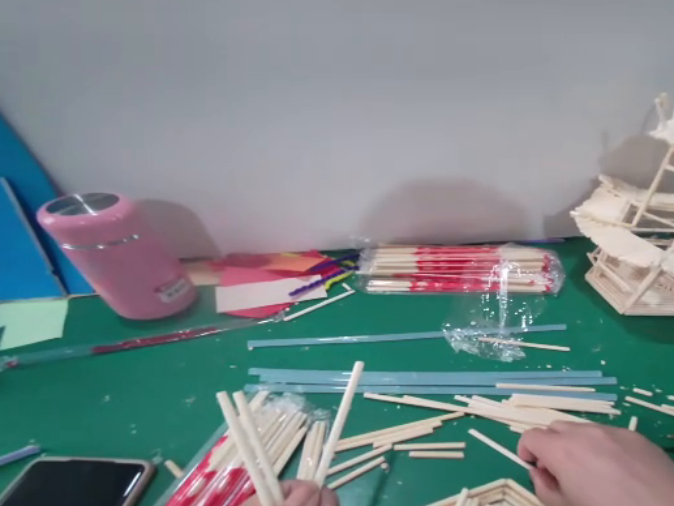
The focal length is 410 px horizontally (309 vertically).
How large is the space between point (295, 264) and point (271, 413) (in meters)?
0.227

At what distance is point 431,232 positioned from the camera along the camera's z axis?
479 mm

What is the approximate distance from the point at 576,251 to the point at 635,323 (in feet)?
0.540

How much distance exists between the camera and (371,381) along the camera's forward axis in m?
0.334

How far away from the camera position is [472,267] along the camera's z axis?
1.402ft

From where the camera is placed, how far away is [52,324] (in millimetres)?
451

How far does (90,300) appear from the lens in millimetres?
485

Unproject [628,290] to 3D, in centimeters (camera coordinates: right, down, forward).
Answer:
(29.3, 4.8, 35.8)

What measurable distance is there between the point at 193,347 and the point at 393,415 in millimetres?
198

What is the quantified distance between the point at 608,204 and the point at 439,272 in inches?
8.30

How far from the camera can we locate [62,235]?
1.215 feet

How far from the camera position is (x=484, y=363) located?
33.3 cm

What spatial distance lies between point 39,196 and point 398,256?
1.072 ft

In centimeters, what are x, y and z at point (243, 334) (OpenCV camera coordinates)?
(-8.2, 10.0, 40.1)

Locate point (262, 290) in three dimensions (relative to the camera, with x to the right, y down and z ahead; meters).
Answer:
(-0.072, 0.053, 0.451)

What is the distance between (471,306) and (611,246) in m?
0.153

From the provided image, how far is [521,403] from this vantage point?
291 mm

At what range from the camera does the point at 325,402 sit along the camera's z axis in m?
0.317
